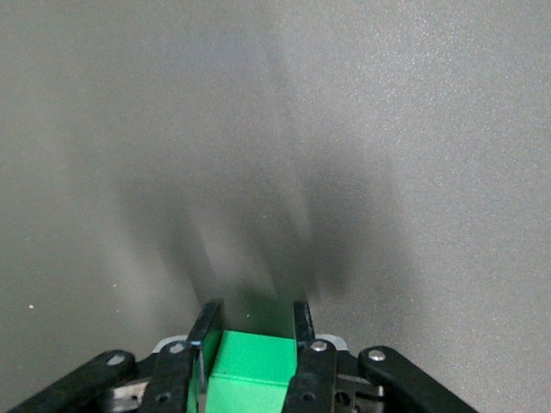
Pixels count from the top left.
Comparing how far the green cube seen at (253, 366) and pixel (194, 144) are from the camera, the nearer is the green cube seen at (253, 366).
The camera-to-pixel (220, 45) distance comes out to 146 millimeters.
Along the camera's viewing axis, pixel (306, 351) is 115 millimeters out.
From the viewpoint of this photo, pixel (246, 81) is 146 millimeters away.
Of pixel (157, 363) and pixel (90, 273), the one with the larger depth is pixel (90, 273).
